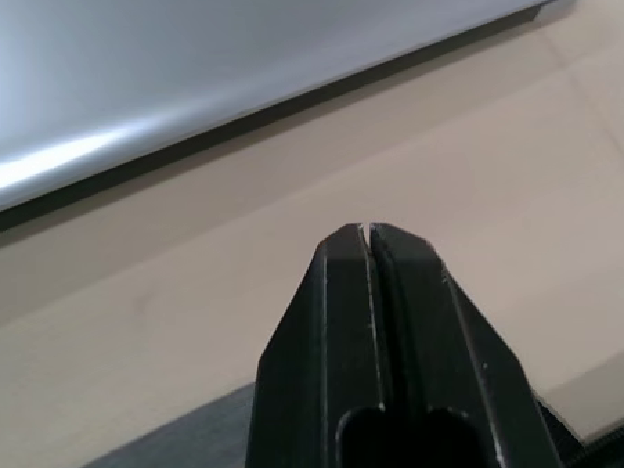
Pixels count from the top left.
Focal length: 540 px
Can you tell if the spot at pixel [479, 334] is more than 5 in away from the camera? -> No
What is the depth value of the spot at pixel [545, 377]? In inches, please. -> Approx. 5.9 in
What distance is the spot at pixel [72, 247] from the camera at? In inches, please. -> Approx. 5.6 in
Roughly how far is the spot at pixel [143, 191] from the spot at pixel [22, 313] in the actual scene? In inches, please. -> Approx. 1.7 in
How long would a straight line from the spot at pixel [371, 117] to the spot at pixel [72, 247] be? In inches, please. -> Approx. 3.7 in
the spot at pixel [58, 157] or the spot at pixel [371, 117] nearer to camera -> The spot at pixel [58, 157]
